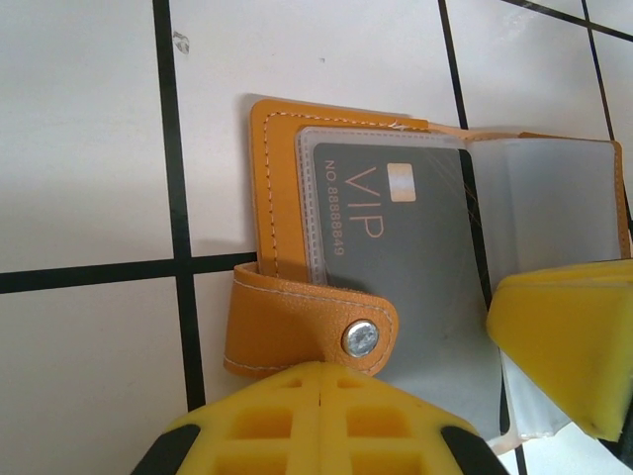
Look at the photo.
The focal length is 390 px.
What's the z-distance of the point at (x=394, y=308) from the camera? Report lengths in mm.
96
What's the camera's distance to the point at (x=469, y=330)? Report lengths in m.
0.113
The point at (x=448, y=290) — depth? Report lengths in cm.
11.1
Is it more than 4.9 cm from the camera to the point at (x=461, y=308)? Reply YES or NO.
YES
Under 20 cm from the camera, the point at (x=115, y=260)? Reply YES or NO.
YES
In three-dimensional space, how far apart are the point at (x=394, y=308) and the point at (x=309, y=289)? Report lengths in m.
0.024
